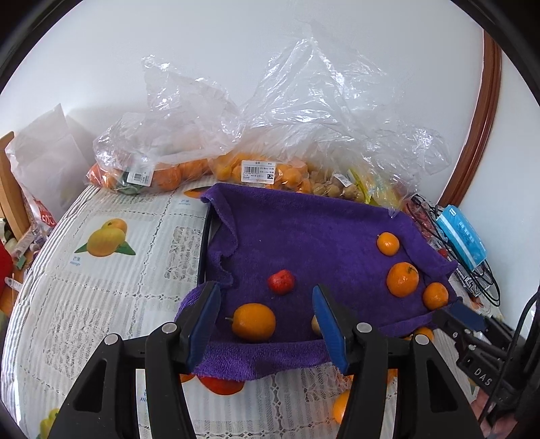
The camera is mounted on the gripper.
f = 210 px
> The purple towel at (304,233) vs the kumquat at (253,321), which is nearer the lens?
the kumquat
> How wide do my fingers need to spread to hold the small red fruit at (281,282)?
~2.5 cm
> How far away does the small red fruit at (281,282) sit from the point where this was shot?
~18.3 cm
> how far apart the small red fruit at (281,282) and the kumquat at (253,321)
~5.1 cm
